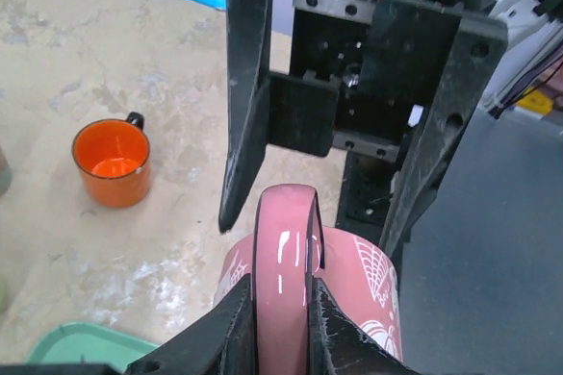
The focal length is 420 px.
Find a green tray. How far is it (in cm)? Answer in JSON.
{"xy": [82, 342], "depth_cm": 46.9}
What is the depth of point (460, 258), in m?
0.672
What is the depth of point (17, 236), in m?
0.505
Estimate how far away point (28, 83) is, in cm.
60.4
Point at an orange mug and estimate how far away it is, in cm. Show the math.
Position in the image: (111, 144)
Edge pixels: (104, 120), (126, 206)
Span in the image = √((126 − 104)² + (206 − 120)²) = 89 px
True span ≈ 11.1 cm
Distance = focal length × true span ÷ span in the image = 420 × 11.1 ÷ 89 = 52.4 cm
